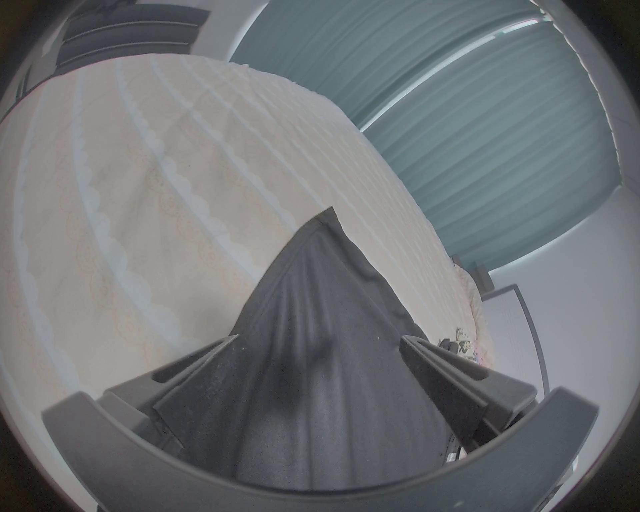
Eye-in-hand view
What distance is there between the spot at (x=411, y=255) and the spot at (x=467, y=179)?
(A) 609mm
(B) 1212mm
(B) 1212mm

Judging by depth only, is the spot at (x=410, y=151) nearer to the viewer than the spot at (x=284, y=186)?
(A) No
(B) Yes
(A) No

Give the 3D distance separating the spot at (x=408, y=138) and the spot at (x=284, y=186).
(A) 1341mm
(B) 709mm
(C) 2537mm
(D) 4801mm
(A) 1341mm

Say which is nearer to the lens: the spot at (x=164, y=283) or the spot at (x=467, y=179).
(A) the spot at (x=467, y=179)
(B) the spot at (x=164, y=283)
(B) the spot at (x=164, y=283)

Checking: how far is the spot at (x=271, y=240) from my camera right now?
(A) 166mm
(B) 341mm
(A) 166mm

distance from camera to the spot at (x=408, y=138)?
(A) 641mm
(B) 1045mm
(B) 1045mm

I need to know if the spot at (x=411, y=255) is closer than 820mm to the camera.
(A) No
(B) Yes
(B) Yes

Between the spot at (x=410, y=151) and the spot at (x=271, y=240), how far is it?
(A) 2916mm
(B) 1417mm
(B) 1417mm

